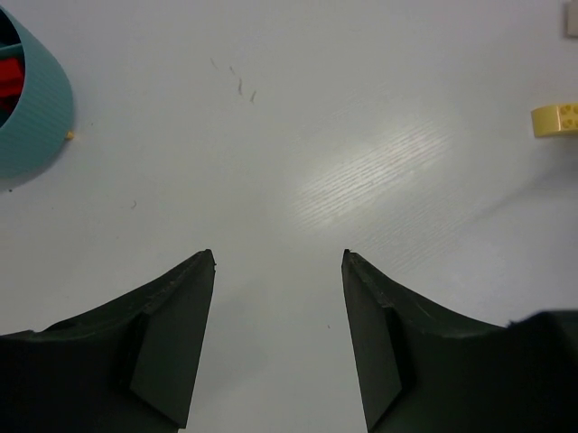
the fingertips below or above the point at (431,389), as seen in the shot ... above
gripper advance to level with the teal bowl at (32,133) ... 17 cm
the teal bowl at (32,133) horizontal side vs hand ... left
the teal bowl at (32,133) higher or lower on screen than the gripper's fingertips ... higher
